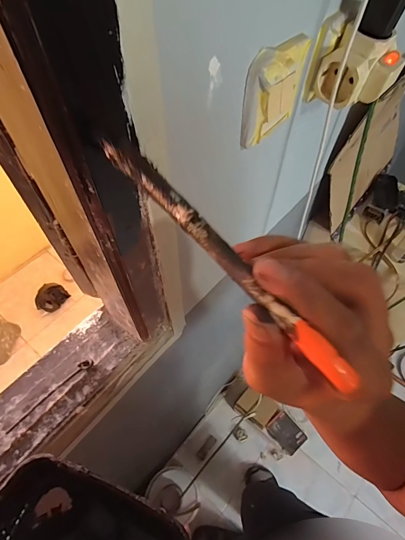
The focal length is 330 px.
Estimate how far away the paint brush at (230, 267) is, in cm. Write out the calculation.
Edge pixels: (106, 141), (355, 390)
Actual span parallel to the image plane ≈ 16.7 cm
Span in the image = √((355 - 106)² + (390 - 141)²) = 352 px
Depth = focal length × actual span / span in the image = 330 × 16.7 / 352 = 15.7 cm
